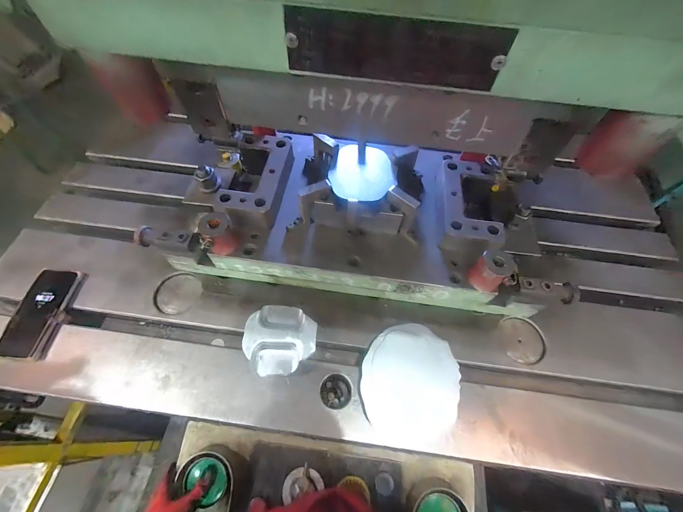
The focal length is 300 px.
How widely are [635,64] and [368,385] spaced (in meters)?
0.461

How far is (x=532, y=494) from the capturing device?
110.1 centimetres

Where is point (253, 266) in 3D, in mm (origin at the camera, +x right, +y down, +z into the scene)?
(-157, 19, 534)

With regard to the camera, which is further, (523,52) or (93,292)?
(93,292)

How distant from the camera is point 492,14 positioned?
18.5 centimetres

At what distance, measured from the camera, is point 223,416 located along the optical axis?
477mm

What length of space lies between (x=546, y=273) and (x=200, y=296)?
0.704 meters

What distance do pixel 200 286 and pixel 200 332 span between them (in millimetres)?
87

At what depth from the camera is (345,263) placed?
0.525 meters

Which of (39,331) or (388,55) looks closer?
(388,55)

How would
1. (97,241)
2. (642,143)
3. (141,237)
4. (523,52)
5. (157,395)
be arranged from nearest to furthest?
(523,52)
(642,143)
(157,395)
(141,237)
(97,241)

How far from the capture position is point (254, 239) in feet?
1.742

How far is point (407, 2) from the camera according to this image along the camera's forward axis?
18.9cm

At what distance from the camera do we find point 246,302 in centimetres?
58.3

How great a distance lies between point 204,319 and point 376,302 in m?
0.324

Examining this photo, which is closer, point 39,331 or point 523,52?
point 523,52

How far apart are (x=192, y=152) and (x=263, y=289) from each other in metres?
0.373

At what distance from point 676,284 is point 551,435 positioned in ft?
1.375

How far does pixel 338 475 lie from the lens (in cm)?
49.5

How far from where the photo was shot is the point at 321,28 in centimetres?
20.2

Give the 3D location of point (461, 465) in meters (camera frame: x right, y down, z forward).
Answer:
(0.201, 0.350, 0.499)

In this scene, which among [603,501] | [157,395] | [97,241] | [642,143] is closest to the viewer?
[642,143]

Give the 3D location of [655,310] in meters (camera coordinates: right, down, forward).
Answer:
(0.634, 0.110, 0.602)
